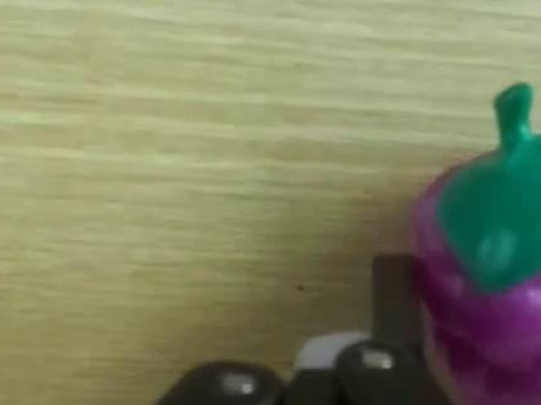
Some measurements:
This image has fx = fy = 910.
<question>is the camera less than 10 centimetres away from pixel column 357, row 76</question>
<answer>No.</answer>
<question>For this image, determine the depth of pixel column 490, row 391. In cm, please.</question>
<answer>14.1 centimetres.</answer>
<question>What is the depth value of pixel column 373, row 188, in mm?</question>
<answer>175 millimetres.</answer>
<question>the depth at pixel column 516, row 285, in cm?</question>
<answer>13.4 centimetres.</answer>
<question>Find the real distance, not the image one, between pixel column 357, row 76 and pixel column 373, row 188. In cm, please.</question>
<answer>2.2 centimetres.</answer>
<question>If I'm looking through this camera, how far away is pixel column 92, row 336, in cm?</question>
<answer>17.5 centimetres.</answer>
